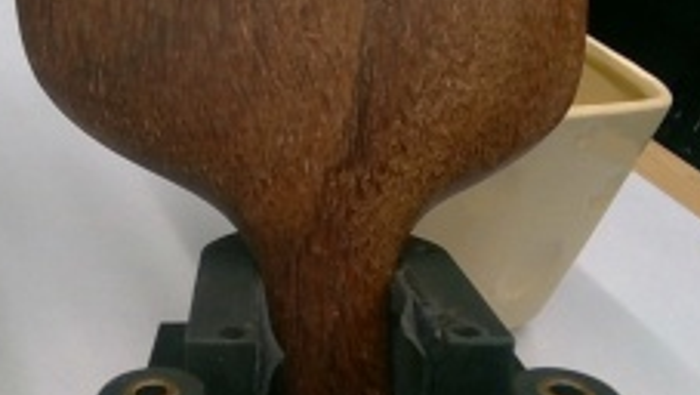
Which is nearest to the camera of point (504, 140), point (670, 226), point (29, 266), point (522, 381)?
point (522, 381)

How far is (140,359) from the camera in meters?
0.23

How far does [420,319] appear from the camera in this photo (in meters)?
0.08

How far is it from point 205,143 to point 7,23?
377 millimetres

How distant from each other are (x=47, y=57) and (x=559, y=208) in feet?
0.61

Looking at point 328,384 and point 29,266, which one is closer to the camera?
point 328,384

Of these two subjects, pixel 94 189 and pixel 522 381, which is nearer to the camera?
pixel 522 381

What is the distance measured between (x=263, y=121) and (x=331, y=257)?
0.063 ft

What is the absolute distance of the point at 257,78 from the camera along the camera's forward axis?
0.09 meters

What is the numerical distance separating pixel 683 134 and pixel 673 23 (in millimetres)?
376

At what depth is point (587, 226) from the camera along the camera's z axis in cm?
25.1

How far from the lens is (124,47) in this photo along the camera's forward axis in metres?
0.08

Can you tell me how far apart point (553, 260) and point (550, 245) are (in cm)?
1.2

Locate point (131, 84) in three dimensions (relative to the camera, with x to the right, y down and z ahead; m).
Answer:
(-0.028, -0.014, 0.083)

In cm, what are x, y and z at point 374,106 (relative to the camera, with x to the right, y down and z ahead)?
(0.3, -1.1, 8.7)

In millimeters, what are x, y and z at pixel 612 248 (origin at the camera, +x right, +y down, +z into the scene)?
(132, 27, 362)

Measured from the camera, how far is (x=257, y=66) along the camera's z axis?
8.5 cm

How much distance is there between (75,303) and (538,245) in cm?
16.7

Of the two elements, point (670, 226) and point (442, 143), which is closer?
point (442, 143)

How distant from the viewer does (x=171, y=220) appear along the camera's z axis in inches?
11.35

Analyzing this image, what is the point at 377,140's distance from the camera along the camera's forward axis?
8.7cm

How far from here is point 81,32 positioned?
0.08 m

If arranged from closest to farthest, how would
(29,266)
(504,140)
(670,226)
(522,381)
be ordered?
(522,381), (504,140), (29,266), (670,226)
